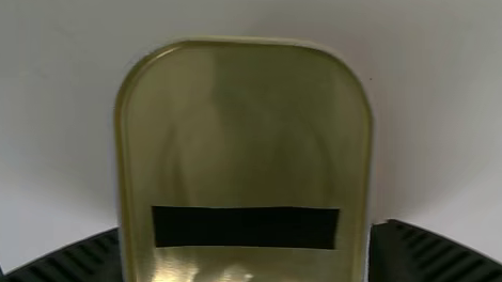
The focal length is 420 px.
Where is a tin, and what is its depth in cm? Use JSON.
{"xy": [244, 136], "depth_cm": 9.3}
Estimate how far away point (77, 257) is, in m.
0.10
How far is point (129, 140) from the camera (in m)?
0.09
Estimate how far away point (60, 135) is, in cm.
13.8
